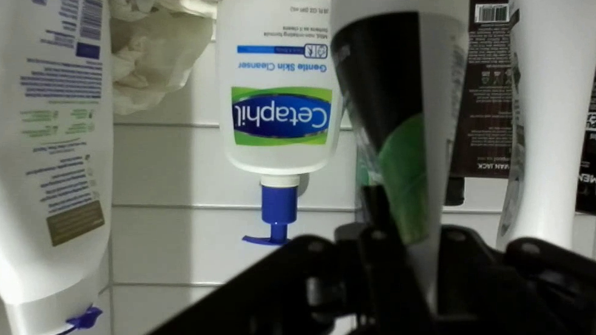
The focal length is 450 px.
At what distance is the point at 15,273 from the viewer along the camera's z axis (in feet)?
0.786

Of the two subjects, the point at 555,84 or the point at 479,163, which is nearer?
the point at 555,84

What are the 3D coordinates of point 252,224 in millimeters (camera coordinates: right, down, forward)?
(-43, 55, 424)

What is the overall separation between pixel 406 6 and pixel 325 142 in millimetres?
222

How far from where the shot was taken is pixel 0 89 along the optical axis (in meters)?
0.222

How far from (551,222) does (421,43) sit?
165 millimetres

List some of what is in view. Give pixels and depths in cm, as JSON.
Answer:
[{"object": "tube", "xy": [400, 104], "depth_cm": 13.0}]

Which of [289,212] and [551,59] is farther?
[289,212]

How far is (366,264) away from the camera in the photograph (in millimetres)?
108

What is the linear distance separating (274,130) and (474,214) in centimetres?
21.1

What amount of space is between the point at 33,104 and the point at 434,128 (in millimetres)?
214

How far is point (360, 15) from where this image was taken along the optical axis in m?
0.139

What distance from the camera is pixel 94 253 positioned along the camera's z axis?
28.8 cm

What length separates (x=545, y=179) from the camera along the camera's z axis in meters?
0.238

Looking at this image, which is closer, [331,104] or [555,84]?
[555,84]

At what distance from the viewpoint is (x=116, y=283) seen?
432mm

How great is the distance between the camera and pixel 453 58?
138mm

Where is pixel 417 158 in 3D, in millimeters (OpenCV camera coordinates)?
(34, -3, 127)
